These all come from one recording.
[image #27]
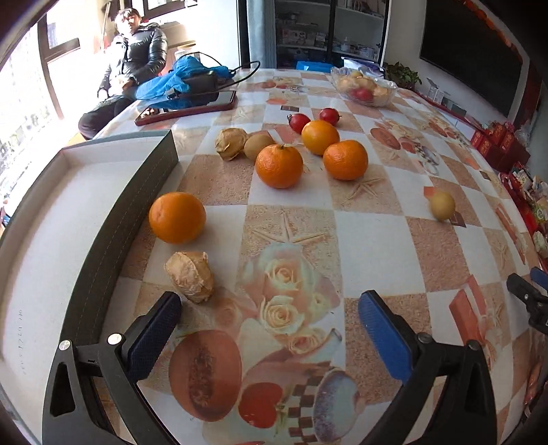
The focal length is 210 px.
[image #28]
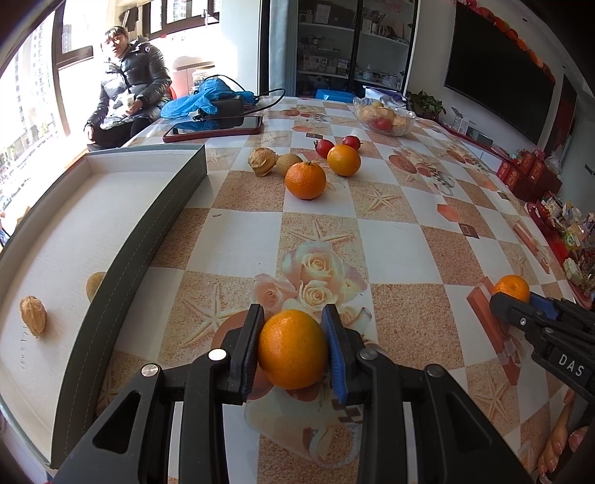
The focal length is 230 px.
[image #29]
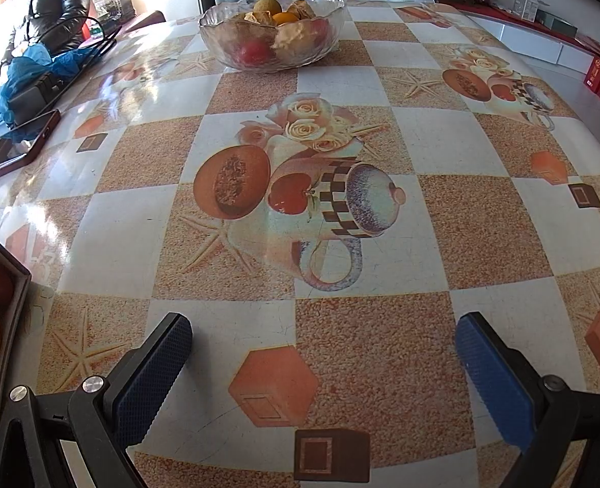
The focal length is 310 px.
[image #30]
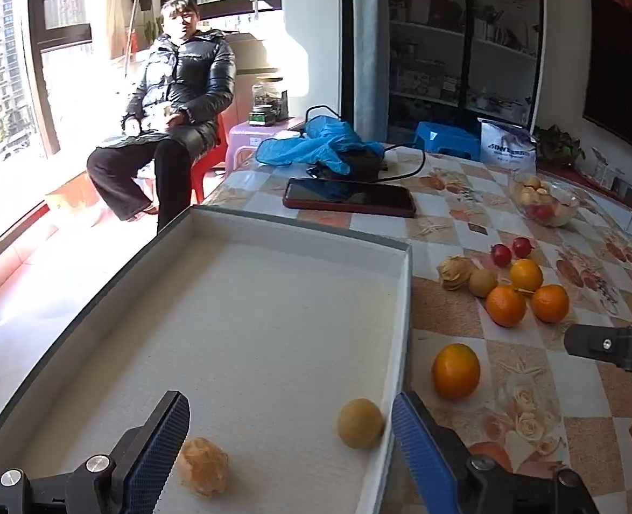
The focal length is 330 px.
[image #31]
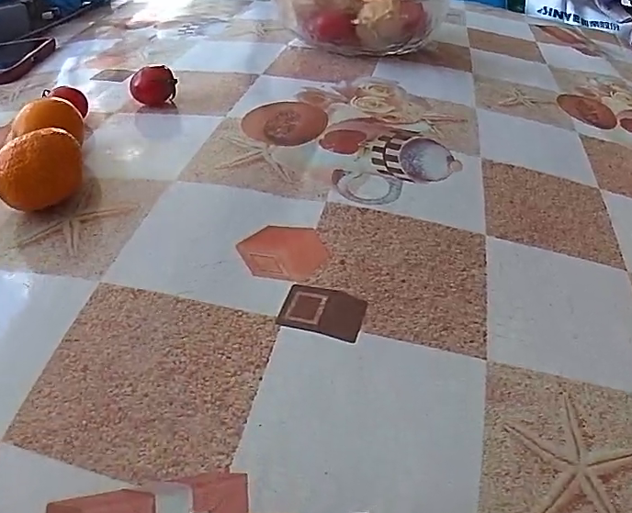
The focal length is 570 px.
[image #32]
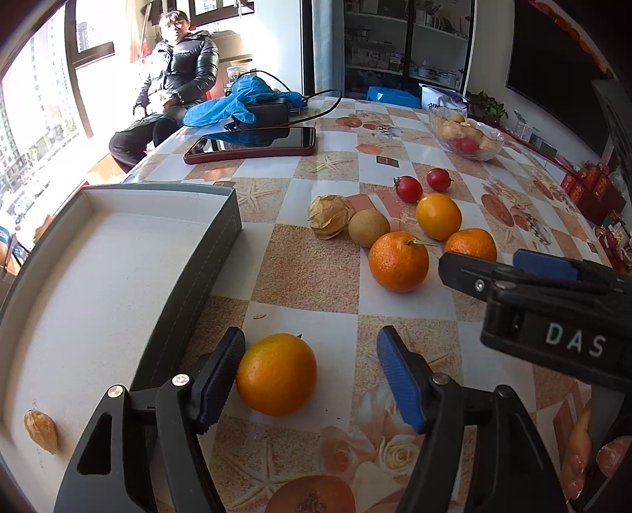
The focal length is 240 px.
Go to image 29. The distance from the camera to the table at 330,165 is 0.159 meters.
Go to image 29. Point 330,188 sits 0.150 meters from the camera.
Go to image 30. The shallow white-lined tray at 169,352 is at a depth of 0.201 meters.
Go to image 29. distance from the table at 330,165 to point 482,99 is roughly 0.144 meters
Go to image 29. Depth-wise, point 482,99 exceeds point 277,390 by 0.089 meters.
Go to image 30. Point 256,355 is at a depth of 0.207 meters.
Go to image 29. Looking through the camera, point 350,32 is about 0.268 meters away.
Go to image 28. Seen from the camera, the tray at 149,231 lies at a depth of 0.135 meters.
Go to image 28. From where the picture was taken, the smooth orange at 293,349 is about 0.087 meters away.
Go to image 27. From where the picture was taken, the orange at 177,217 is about 0.112 meters away.
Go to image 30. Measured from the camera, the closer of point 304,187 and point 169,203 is point 304,187.
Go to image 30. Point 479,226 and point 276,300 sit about 0.278 meters from each other.
